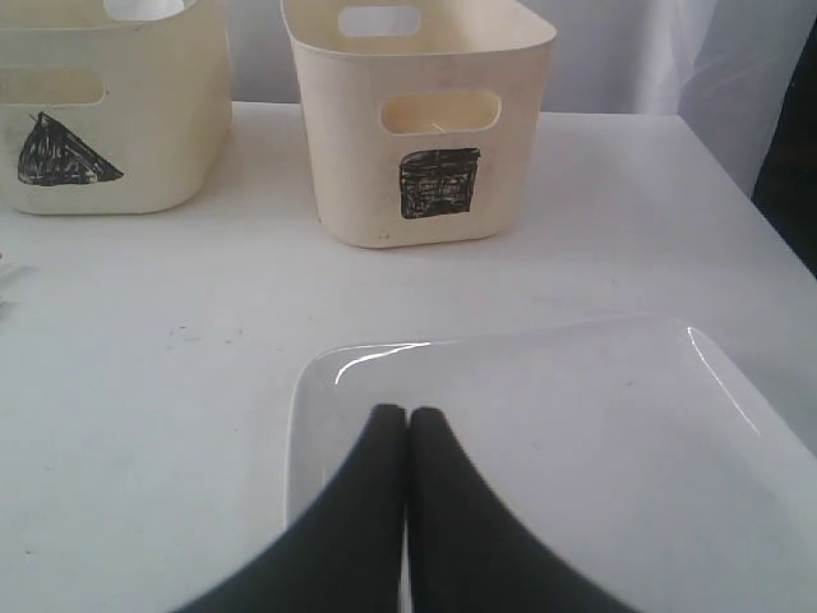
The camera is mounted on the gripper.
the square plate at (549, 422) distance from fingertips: 238 millimetres.
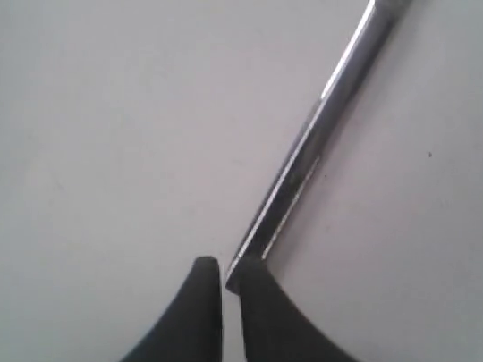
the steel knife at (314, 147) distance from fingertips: 73 millimetres.
